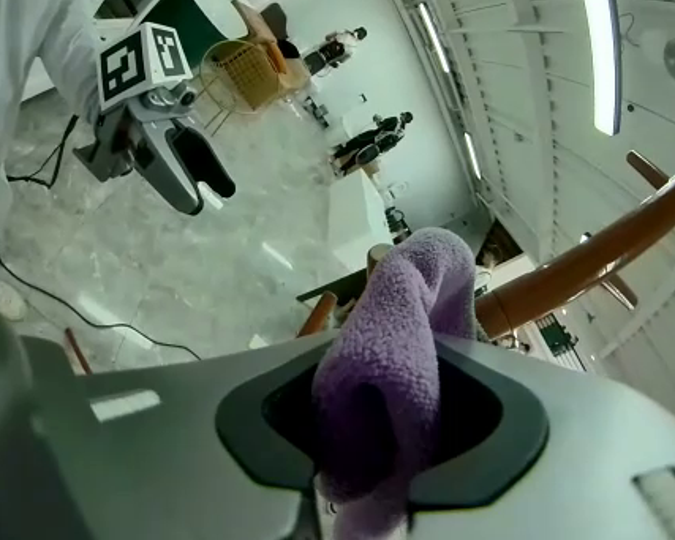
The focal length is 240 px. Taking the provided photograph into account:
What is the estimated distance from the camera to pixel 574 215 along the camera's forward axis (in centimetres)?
197.6

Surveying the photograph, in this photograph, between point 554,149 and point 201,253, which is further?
point 554,149

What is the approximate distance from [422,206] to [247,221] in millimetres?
4670

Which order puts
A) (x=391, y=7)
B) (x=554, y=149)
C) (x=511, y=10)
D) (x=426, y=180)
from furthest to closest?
(x=426, y=180)
(x=391, y=7)
(x=554, y=149)
(x=511, y=10)

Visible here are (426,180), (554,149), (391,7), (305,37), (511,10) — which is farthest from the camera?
(426,180)

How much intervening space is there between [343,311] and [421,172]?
4.28 m

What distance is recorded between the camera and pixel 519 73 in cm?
152.8

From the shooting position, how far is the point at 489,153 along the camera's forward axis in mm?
3342

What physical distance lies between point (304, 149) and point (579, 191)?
365.4 centimetres

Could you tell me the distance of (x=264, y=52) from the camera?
1894 mm

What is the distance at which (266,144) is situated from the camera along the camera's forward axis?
245.1 cm

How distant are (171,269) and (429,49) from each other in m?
4.91

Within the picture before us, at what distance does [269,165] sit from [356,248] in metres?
1.29

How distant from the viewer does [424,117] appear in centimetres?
399.4

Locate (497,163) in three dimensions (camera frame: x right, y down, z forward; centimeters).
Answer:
(287.8, -186.9, 342.9)

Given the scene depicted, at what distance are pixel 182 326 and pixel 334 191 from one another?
2664mm

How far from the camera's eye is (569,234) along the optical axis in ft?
7.45

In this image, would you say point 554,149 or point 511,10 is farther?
point 554,149

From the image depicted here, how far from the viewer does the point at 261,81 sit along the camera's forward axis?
2.08 meters

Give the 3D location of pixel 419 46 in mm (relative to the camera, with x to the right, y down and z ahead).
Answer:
(1314, -3947, 2928)

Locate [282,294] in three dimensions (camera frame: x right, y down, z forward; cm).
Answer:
(-41.4, 18.7, 185.3)

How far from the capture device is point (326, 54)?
310.1 cm

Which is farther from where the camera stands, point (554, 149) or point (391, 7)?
point (391, 7)
